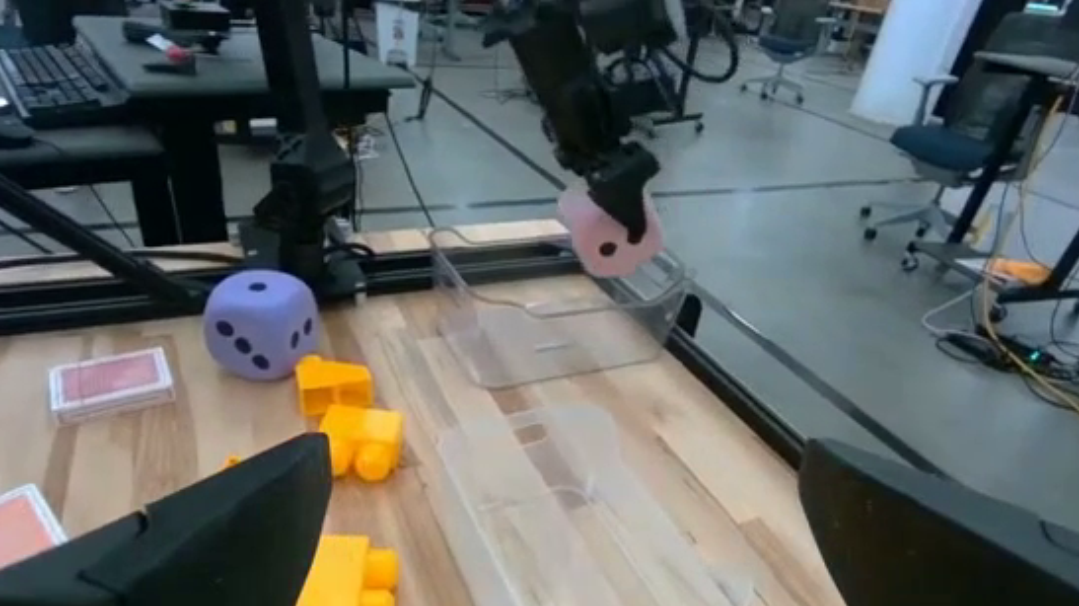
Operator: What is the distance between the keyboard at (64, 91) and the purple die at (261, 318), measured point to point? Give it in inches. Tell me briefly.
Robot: That's roughly 29.8 inches.
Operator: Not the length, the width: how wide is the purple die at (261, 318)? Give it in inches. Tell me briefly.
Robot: Best guess: 3.9 inches.
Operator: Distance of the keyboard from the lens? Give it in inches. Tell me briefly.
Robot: Roughly 39.8 inches from the viewpoint.
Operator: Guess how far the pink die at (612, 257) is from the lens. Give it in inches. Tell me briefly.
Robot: About 24.0 inches from the camera.
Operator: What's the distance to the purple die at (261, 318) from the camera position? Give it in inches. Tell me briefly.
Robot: Maybe 22.7 inches.
